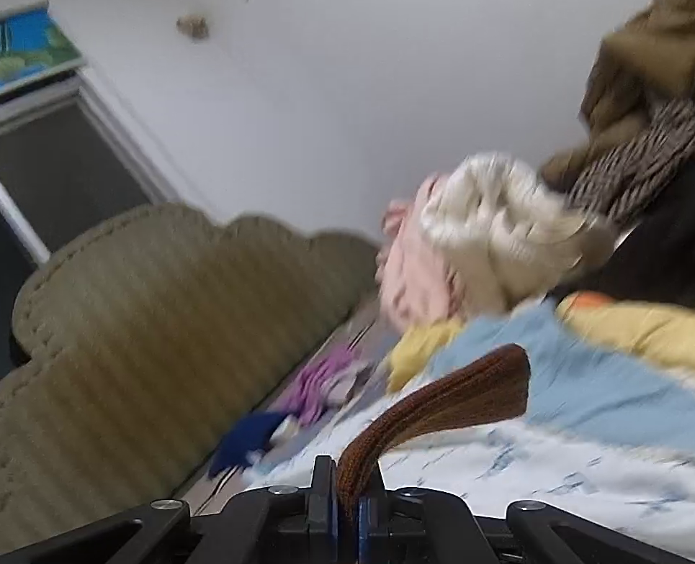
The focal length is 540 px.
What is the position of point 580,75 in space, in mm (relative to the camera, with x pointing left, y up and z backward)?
(-788, 730, -1630)

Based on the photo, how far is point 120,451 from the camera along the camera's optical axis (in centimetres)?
132.2

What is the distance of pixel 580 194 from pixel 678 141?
164 millimetres

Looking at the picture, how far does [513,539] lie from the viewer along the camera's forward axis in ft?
0.263

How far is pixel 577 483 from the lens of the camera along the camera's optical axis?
0.248 metres

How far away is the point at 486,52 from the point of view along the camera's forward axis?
5.804 feet

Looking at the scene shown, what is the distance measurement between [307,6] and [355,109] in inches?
19.63

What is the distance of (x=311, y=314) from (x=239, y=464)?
2.752 ft

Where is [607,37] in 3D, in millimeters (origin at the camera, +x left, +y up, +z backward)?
(-451, 444, -797)

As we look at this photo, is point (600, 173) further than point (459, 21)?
No

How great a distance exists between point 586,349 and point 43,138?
76.13 inches

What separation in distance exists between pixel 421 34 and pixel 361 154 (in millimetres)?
602

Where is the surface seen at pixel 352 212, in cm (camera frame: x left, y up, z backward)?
(-2.2, 30.8, -236.4)

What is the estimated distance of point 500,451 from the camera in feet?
1.083

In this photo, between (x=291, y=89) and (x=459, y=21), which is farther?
(x=291, y=89)

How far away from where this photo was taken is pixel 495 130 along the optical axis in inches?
75.15

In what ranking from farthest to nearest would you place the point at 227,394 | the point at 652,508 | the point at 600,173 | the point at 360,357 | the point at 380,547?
the point at 227,394, the point at 360,357, the point at 600,173, the point at 652,508, the point at 380,547

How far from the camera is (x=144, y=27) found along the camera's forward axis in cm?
215.9

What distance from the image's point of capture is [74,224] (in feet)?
5.334

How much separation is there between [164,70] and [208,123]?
342mm

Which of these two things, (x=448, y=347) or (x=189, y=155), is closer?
(x=448, y=347)

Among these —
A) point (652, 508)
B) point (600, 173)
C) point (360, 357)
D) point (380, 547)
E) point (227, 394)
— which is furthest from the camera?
point (227, 394)

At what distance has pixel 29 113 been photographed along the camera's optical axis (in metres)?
1.693
